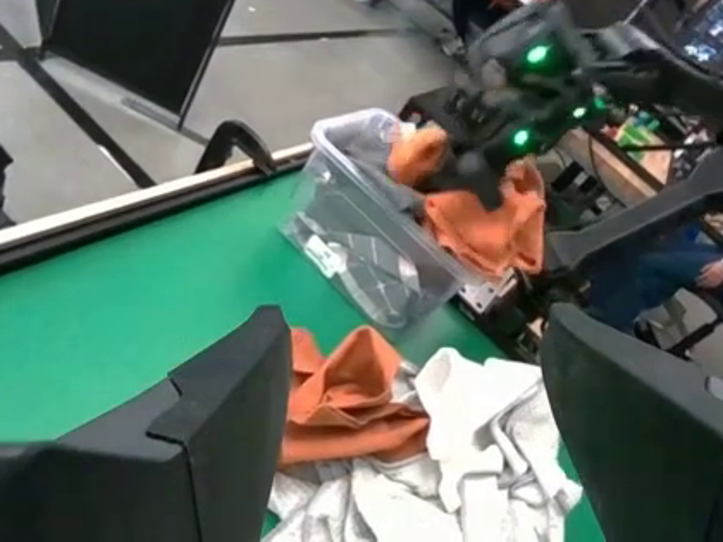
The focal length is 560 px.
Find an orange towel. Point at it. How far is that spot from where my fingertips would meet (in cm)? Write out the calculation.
Where the fingertips would meet: pixel (415, 335), depth ≈ 11.0 cm
Orange towel: pixel (348, 422), depth ≈ 44.9 cm
Ahead = object depth − fingertip depth = 44.9 − 11.0 = 33.9 cm
Right of the fingertips ≈ -2.2 cm
Down from the fingertips ≈ 13.0 cm
Straight-line distance = √(ahead² + right² + down²) = √(33.9² + (-2.2)² + 13.0²) = 36.4 cm
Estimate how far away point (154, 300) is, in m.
0.53
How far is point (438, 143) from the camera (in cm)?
56.2
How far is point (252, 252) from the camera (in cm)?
64.7
